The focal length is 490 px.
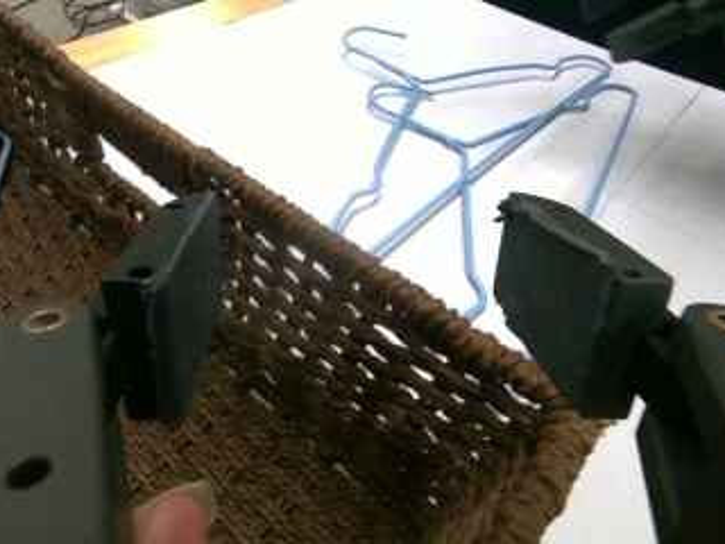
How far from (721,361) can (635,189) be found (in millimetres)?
366

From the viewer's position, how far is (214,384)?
0.758 feet

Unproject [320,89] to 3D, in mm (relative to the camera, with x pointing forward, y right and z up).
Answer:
(426, -37, 159)

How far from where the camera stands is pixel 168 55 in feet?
1.415

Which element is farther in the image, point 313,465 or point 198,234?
point 313,465

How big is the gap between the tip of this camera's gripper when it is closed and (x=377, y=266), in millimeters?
35

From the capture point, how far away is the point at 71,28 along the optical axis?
1741 millimetres

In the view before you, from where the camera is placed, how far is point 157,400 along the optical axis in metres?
0.080

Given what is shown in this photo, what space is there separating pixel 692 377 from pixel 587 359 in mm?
17

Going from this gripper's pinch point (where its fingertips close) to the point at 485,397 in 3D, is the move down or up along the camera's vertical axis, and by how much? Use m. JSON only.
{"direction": "down", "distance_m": 0.039}

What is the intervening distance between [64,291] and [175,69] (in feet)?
0.823

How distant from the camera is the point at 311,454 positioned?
0.713 ft

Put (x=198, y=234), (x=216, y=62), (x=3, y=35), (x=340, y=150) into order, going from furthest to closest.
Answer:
(x=216, y=62) → (x=340, y=150) → (x=3, y=35) → (x=198, y=234)

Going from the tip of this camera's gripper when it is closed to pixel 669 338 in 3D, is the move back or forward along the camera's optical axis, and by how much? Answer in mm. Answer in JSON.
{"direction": "back", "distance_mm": 25}

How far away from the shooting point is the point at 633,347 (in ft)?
0.274

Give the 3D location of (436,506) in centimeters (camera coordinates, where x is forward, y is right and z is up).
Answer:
(18.1, 2.6, -8.5)

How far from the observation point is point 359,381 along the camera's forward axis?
6.58 inches

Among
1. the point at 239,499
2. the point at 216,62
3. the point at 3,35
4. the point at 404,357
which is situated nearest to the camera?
the point at 404,357

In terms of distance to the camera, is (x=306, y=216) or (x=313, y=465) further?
(x=313, y=465)

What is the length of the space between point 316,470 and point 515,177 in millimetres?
266

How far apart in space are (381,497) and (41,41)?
0.248 metres

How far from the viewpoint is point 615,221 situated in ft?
1.182

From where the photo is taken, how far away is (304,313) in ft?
0.566

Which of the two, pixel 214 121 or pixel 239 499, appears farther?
pixel 214 121

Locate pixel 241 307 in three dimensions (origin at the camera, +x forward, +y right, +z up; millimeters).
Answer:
(198, -50, -14)

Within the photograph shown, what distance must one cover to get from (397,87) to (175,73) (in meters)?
0.195

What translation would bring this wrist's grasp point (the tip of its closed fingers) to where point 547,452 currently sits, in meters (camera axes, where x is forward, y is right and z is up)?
(0.001, 0.043, -0.044)
